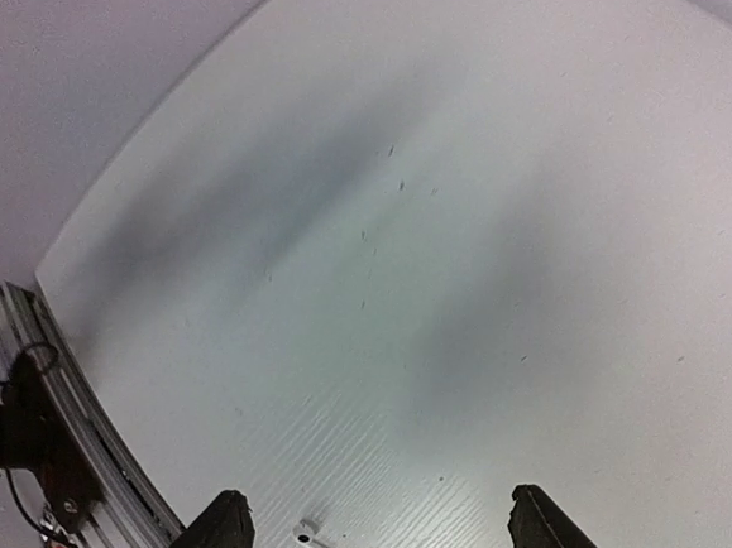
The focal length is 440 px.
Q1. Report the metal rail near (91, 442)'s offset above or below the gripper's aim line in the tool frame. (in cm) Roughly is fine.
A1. 18 centimeters down

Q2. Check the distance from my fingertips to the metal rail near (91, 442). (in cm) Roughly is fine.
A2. roughly 36 centimeters

